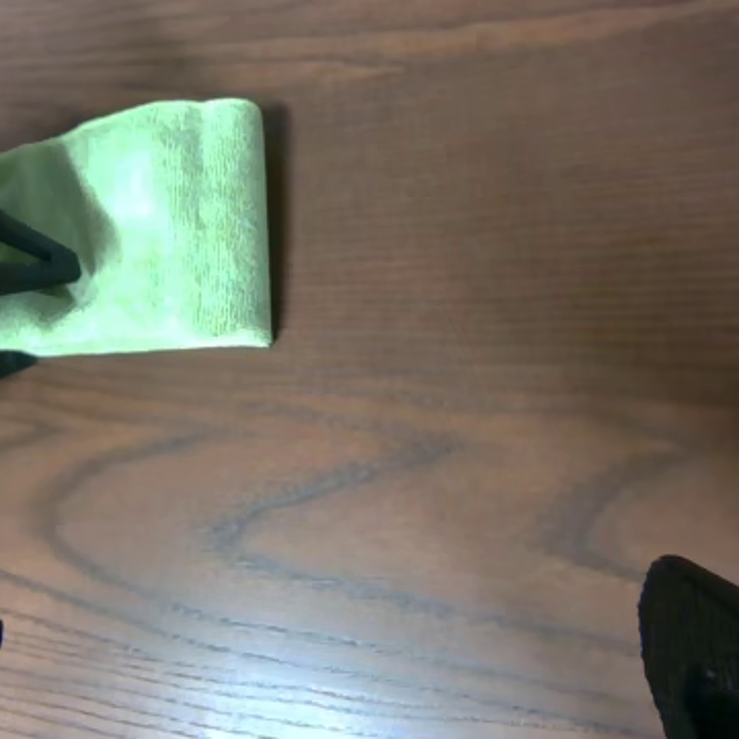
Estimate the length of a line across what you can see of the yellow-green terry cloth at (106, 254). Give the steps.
Actual size ≈ 10.7 cm
Edges: (100, 119), (111, 351)
Size in pixels = √((111 - 100)² + (351 - 119)²) = 232 px
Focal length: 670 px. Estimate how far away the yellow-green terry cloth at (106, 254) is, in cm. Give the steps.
Depth = focal length × actual size / size in pixels = 670 × 10.7 / 232 = 30.9 cm
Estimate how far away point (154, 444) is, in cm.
30.8
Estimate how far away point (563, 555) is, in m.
0.241
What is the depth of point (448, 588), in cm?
25.1
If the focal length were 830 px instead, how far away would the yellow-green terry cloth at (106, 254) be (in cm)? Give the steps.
Depth = focal length × actual size / size in pixels = 830 × 10.7 / 232 = 38.3 cm
